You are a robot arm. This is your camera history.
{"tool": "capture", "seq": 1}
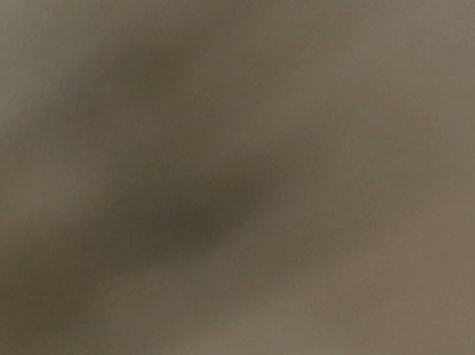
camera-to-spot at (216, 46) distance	0.33 metres
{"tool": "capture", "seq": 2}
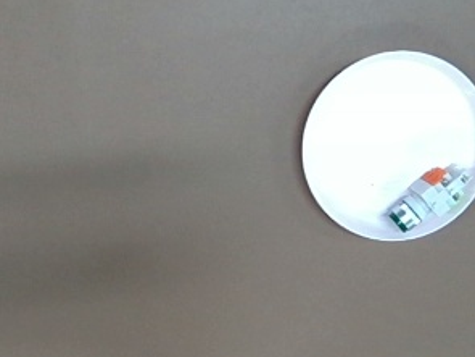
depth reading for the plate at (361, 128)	0.62 metres
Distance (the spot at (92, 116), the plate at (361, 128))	0.26 metres
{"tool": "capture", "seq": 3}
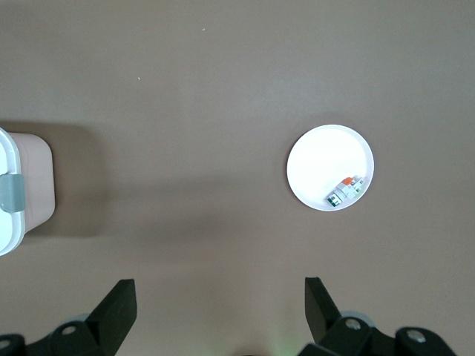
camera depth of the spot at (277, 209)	0.64 metres
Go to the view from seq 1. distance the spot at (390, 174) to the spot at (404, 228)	0.04 metres
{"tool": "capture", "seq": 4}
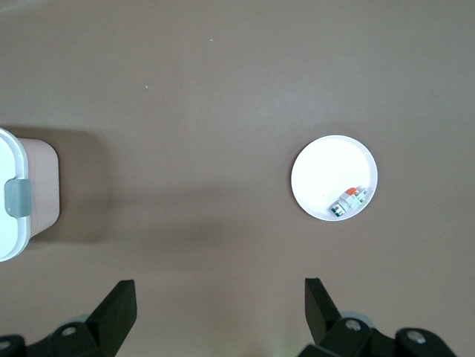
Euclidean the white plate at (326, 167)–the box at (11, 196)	0.59 metres
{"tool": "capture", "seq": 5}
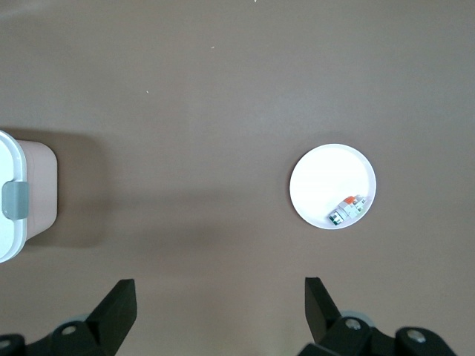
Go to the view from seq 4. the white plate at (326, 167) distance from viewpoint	0.62 metres
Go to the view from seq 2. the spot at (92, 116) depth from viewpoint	0.60 metres
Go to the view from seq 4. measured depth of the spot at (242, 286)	0.66 metres
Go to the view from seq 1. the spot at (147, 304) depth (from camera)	0.42 metres
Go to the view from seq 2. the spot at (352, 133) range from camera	0.62 metres
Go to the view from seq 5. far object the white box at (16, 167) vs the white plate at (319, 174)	The white plate
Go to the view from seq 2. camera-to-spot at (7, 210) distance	0.61 metres
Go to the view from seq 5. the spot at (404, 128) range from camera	0.62 metres
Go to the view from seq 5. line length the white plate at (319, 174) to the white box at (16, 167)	0.57 metres
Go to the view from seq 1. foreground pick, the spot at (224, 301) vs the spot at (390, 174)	The spot at (390, 174)
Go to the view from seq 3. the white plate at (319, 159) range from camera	0.62 metres
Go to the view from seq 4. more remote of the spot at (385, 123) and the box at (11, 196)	The spot at (385, 123)
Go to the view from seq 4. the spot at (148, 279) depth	0.66 metres
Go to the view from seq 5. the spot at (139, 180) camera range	0.63 metres
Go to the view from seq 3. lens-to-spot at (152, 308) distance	0.68 metres
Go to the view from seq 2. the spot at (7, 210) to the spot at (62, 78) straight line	0.14 metres
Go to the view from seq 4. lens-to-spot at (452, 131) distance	0.62 metres
